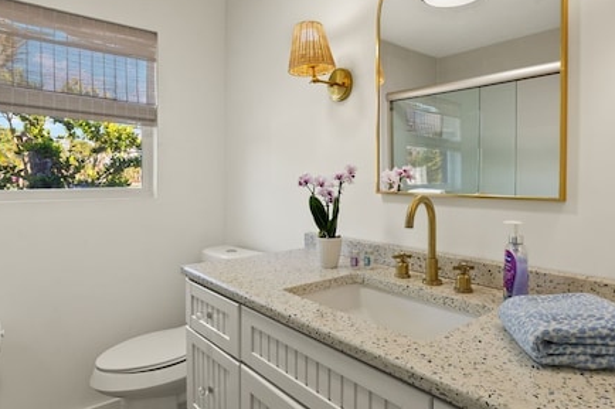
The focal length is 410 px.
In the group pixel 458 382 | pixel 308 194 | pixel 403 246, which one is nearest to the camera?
pixel 458 382

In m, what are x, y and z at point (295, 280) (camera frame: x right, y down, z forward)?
(-0.04, 0.23, 1.28)

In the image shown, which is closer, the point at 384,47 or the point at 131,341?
the point at 384,47

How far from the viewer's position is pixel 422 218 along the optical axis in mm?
1421

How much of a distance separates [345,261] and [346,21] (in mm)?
972

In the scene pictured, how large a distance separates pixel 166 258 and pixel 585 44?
2100 millimetres

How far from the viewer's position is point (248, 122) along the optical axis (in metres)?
2.28

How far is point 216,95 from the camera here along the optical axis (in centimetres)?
245

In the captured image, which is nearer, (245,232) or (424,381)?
(424,381)

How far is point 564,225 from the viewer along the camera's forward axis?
1076 millimetres

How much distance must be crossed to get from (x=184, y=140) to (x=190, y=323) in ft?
3.96

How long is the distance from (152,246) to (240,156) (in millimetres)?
683

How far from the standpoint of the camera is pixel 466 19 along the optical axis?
1249 mm

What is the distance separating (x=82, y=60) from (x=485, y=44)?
1.86 meters

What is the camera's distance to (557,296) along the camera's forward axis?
2.83ft

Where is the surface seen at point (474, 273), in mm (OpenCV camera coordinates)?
(497, 205, 1221)

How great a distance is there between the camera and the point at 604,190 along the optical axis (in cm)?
100

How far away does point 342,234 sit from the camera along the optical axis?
5.65 ft

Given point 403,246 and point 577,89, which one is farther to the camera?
point 403,246

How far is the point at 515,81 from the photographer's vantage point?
1139mm

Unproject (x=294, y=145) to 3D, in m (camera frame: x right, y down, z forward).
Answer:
(-0.06, -0.29, 1.96)

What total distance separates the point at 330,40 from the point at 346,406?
1419 millimetres

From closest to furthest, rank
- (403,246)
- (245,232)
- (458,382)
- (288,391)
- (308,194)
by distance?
(458,382), (288,391), (403,246), (308,194), (245,232)
